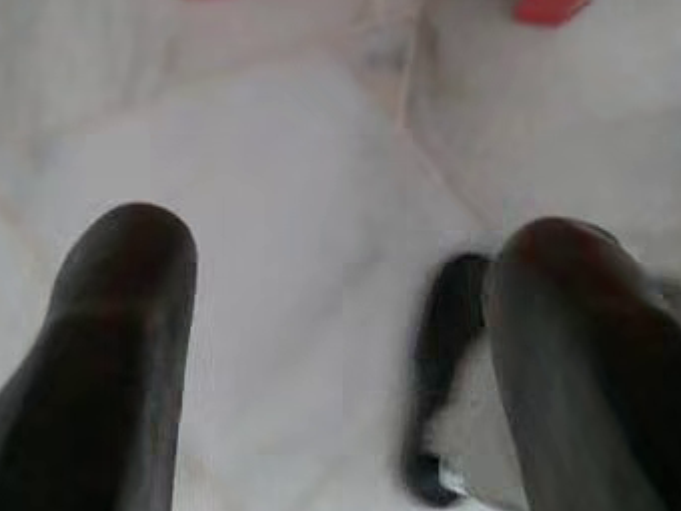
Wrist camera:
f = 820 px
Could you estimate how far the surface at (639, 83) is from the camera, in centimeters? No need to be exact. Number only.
66

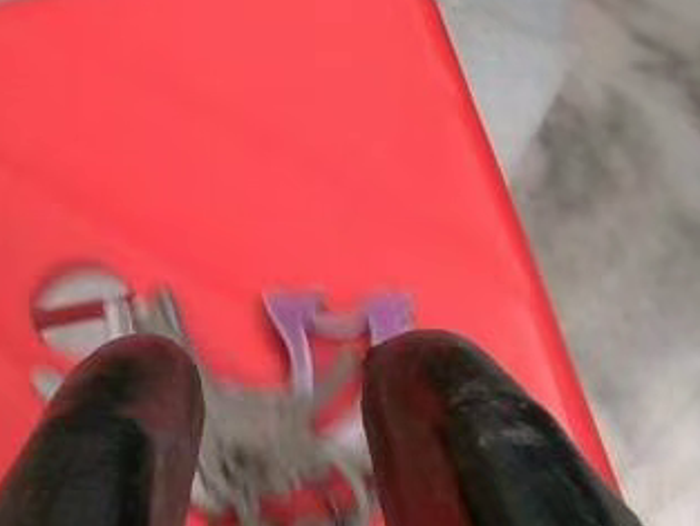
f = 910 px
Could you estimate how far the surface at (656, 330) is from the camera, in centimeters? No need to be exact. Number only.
74

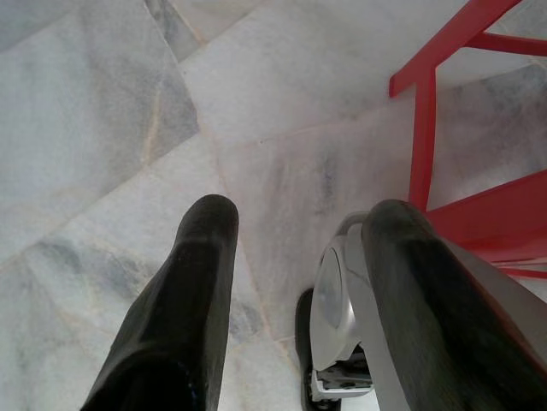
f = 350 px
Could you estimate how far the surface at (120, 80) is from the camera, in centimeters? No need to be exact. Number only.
61

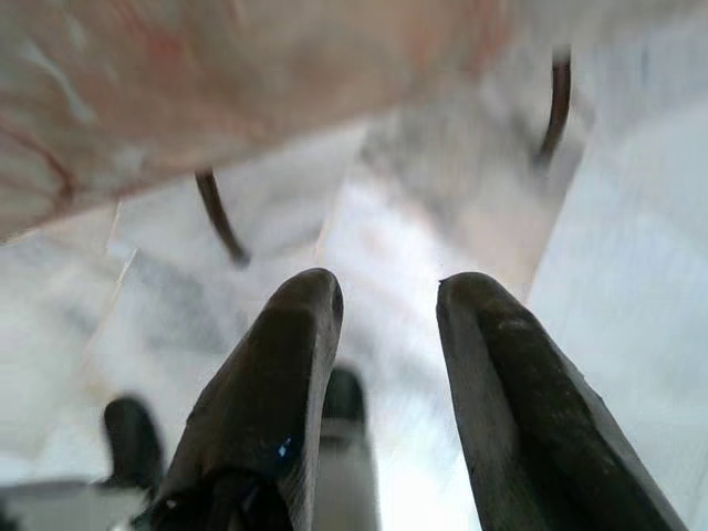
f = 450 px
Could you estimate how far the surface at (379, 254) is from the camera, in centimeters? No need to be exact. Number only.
66

